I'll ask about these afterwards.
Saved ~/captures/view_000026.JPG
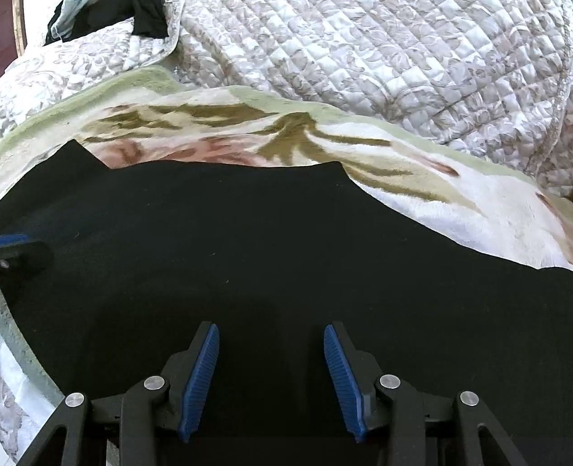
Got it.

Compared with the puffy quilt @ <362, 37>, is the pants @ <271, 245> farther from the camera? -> No
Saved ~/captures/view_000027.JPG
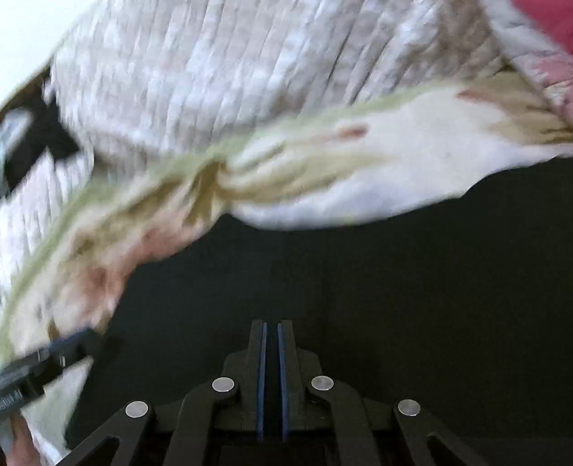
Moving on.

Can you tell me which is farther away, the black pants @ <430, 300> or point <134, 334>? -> point <134, 334>
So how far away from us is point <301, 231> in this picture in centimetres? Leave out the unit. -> 19.6
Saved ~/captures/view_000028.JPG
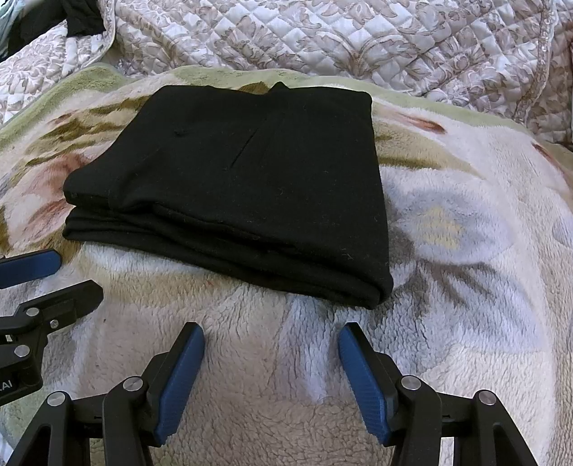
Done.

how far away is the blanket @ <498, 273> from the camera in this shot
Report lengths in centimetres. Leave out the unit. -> 13.3
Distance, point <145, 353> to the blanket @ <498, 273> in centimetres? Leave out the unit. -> 19.8
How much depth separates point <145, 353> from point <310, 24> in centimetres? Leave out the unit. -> 22.0
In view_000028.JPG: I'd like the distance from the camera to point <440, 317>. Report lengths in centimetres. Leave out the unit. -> 11.8
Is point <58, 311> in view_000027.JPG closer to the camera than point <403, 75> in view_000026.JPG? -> Yes
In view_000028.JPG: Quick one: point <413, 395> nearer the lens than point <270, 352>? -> Yes
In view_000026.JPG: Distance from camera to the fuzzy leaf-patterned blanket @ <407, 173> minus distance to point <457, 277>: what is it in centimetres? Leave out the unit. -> 11.0
